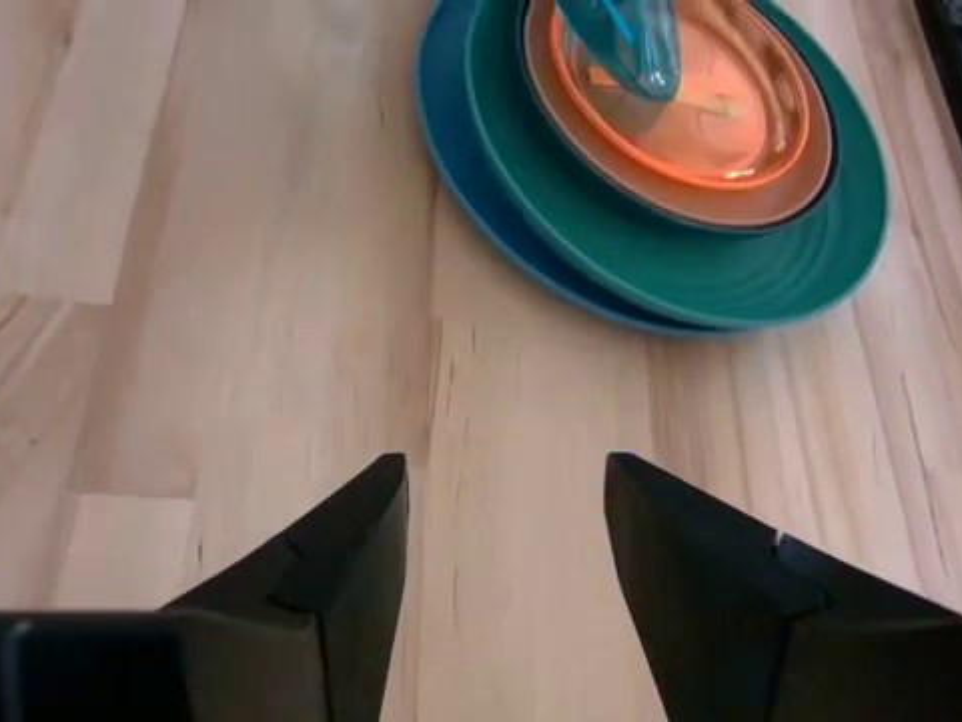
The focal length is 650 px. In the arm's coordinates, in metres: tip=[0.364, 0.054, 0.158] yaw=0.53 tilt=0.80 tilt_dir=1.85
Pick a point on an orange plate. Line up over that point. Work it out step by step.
Orange plate: at (764, 207)
Where the gripper would land: (380, 570)
Gap right in the picture ≈ 0.185 m
Gap up in the picture ≈ 0.180 m
Picture right, in the arm's axes = (cos(yaw), sin(yaw)) = (cos(0.53), sin(0.53)) = (0.863, 0.506)
Picture up, in the arm's axes = (-sin(yaw), cos(yaw)) = (-0.506, 0.863)
Move = gap right × picture right + gap up × picture up = 0.185 × (0.863, 0.506) + 0.180 × (-0.506, 0.863) = (0.069, 0.249) m
Goal = tip + move = (0.364, 0.054) + (0.069, 0.249) = (0.433, 0.303) m
Distance to move = √(0.069² + 0.249²) = 0.258 m
Lined up already (within 0.02 m)? 0.258 ≥ 0.02, so no
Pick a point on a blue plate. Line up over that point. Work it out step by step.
Blue plate: at (473, 183)
Where the gripper would land: (380, 570)
Gap right in the picture ≈ 0.035 m
Gap up in the picture ≈ 0.178 m
Picture right, in the arm's axes = (cos(yaw), sin(yaw)) = (cos(0.53), sin(0.53)) = (0.863, 0.506)
Picture up, in the arm's axes = (-sin(yaw), cos(yaw)) = (-0.506, 0.863)
Move = gap right × picture right + gap up × picture up = 0.035 × (0.863, 0.506) + 0.178 × (-0.506, 0.863) = (-0.060, 0.171) m
Goal = tip + move = (0.364, 0.054) + (-0.060, 0.171) = (0.304, 0.225) m
Distance to move = √((-0.060)² + 0.171²) = 0.181 m
Lined up already (within 0.02 m)? 0.181 ≥ 0.02, so no
